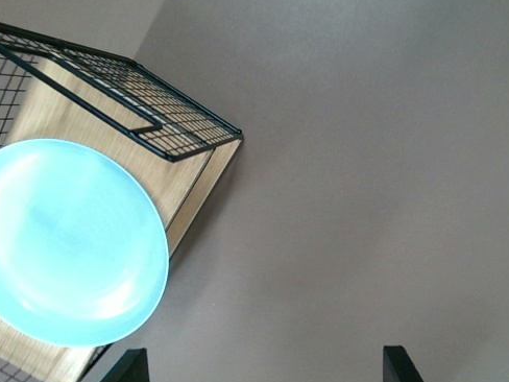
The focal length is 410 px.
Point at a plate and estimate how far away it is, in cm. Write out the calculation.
Location: (62, 241)
Edges: (62, 141), (62, 345)
Span in pixels = 345 - 141 = 204 px
True span ≈ 17.1 cm
Depth = focal length * true span / span in pixels = 410 * 17.1 / 204 = 34.4 cm
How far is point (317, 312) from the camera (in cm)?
53.0
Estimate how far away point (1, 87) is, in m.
0.483
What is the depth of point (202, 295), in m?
0.536
